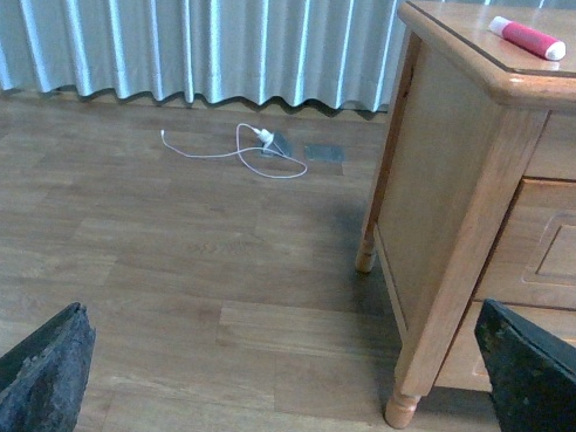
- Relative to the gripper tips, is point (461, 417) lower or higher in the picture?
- lower
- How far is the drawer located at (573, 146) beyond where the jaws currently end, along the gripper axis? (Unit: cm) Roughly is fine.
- 31 centimeters
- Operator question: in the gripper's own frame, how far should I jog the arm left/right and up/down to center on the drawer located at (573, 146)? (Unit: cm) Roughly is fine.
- right 29 centimeters, then down 7 centimeters
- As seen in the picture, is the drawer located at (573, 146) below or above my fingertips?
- above
